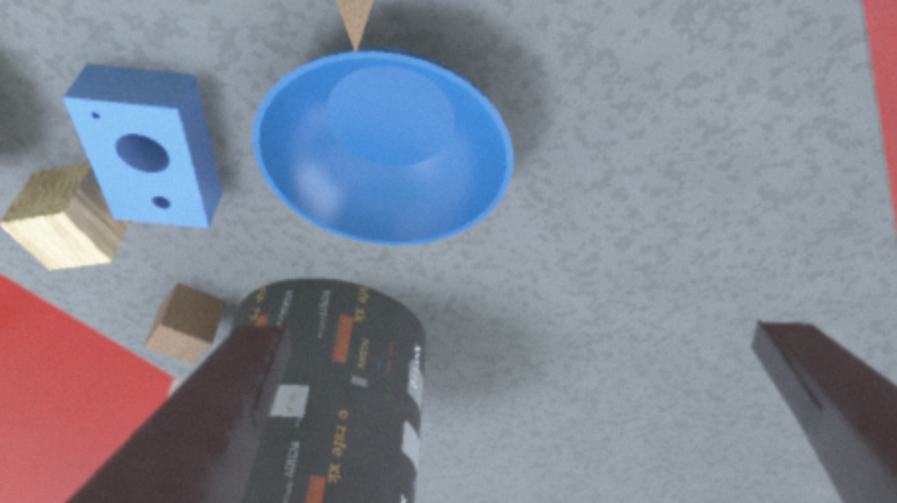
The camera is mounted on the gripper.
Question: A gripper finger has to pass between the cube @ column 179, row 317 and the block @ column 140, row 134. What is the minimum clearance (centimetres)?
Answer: 9.1cm.

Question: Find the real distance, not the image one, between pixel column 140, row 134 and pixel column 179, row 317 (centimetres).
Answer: 16.1cm.

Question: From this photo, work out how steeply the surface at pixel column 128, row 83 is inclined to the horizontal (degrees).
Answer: 90 deg.

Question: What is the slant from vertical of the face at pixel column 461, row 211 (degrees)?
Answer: 27 deg.

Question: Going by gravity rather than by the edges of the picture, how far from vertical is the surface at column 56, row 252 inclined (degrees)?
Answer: 90 deg.

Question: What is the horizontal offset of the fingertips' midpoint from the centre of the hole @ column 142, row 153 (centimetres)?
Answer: 21.2cm.

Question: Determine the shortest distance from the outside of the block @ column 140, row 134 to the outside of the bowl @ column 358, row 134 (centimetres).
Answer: 3.6cm.

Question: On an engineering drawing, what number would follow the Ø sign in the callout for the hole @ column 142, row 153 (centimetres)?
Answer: 2.6cm.

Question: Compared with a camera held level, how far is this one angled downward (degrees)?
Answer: 39 deg.

